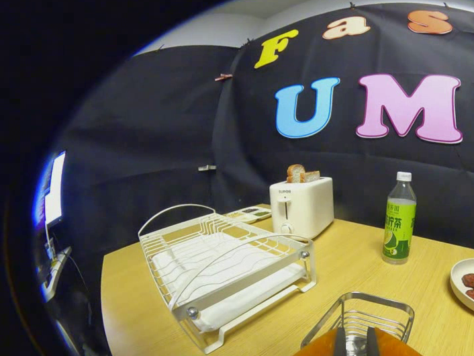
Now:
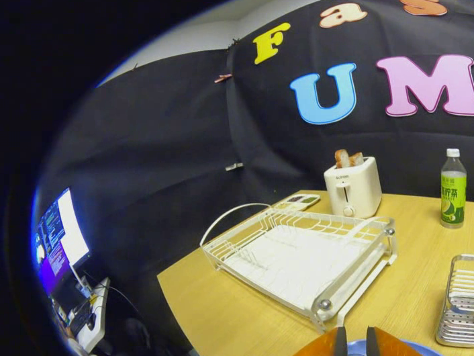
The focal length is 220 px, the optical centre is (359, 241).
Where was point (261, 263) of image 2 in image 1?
[184, 264]
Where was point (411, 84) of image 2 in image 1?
[388, 104]
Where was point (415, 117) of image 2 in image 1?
[385, 140]
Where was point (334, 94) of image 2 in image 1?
[312, 108]
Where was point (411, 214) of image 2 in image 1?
[354, 243]
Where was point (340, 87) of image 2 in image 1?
[318, 101]
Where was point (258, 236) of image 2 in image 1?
[192, 238]
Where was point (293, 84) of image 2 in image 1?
[278, 93]
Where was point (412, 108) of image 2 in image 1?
[383, 130]
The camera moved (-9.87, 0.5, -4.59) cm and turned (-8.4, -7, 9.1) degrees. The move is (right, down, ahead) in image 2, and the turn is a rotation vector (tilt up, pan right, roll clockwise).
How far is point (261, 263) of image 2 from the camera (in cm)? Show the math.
Same point in image 1: (184, 264)
Lens distortion: too large to triangulate
Depth by eye ≈ 47.2 cm
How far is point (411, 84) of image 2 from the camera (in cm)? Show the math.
Same point in image 1: (388, 104)
Lens distortion: too large to triangulate
Depth by eye ≈ 52.9 cm
